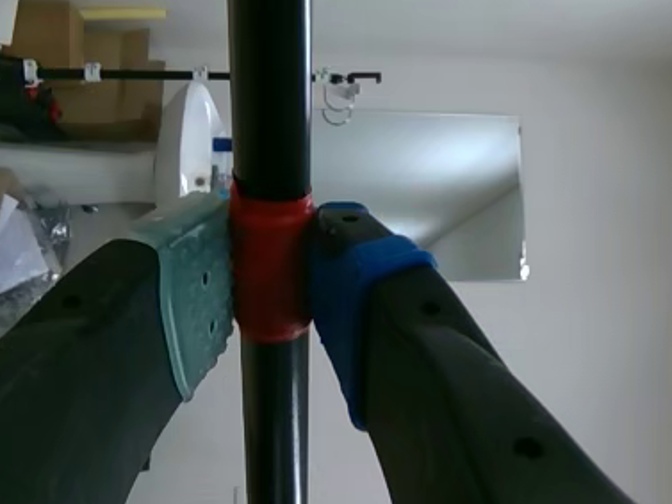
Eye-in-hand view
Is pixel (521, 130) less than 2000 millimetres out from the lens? No
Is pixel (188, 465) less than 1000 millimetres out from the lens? No
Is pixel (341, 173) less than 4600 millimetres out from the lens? Yes
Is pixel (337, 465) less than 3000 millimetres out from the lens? Yes
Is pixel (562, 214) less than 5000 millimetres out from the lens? Yes
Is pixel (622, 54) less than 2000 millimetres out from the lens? No
